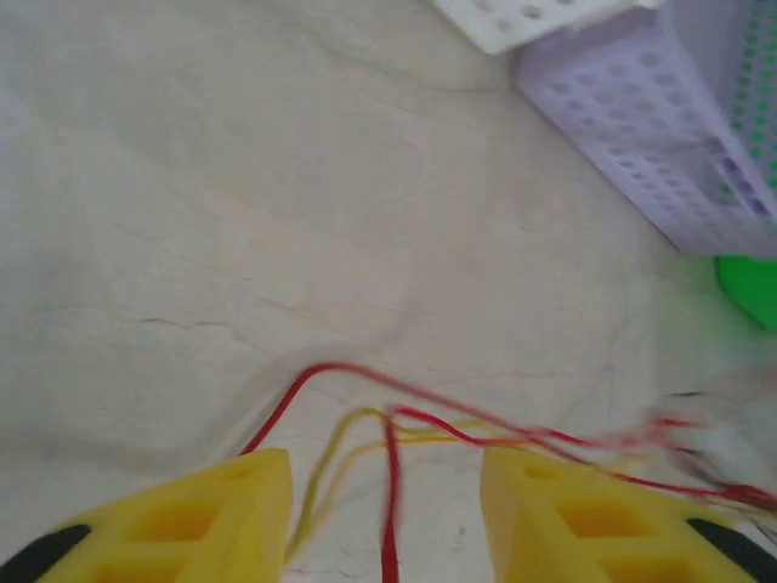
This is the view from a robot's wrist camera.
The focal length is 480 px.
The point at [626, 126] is forty millimetres above the table.
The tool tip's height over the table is ninety-four millimetres.
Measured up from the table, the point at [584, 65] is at forty-three millimetres.
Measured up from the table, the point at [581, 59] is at forty-four millimetres.
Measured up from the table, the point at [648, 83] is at sixty-four millimetres.
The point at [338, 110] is zero millimetres above the table.
